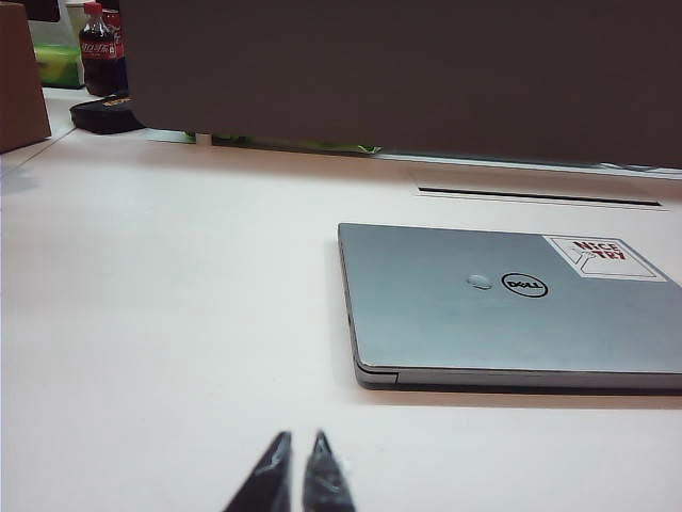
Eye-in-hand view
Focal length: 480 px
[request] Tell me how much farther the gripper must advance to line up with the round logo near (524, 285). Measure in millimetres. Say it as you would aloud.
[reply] Three hundred eleven millimetres.
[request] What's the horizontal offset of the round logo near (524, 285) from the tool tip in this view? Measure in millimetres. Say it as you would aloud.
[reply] One hundred sixty-five millimetres to the right.
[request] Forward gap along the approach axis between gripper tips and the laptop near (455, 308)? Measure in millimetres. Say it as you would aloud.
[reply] Two hundred sixty-two millimetres.
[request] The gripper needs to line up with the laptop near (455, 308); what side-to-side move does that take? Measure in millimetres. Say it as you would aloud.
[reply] Ninety-three millimetres to the right.
